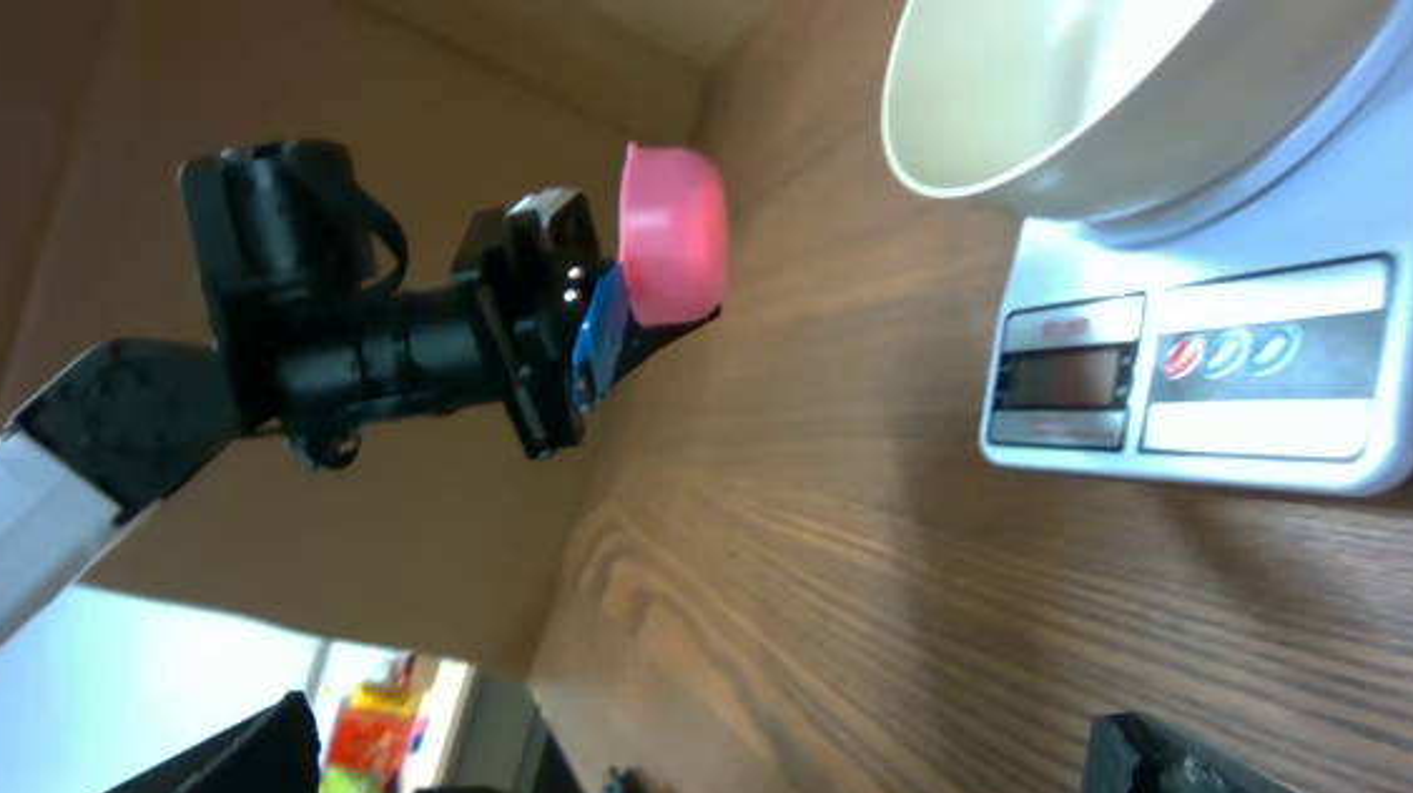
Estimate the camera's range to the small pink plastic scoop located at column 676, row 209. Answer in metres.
0.309 metres
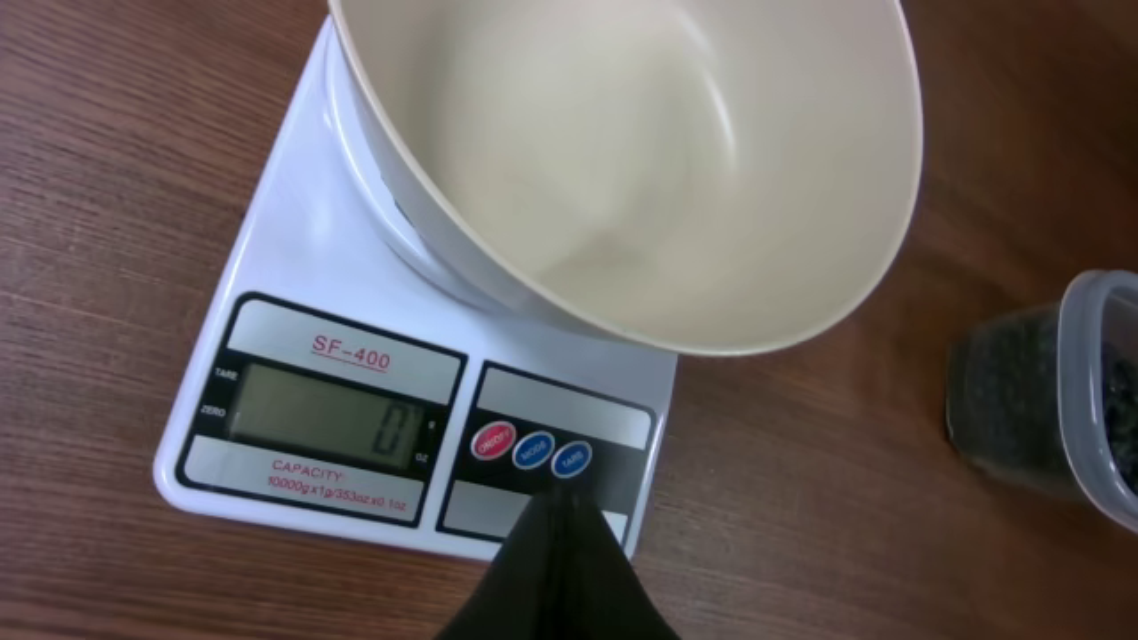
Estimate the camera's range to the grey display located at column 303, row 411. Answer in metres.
0.165 metres
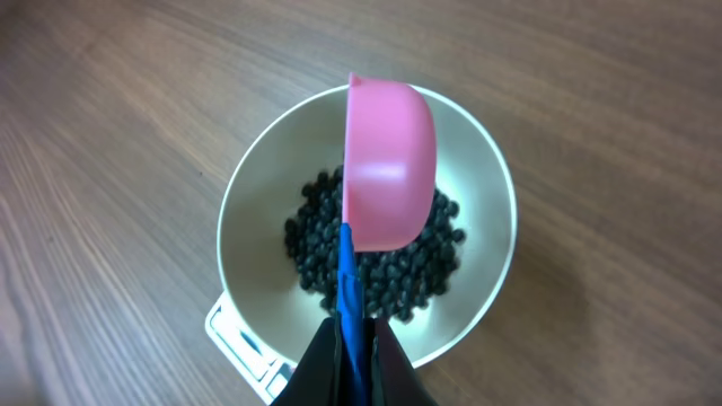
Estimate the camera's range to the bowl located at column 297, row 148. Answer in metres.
0.252 metres
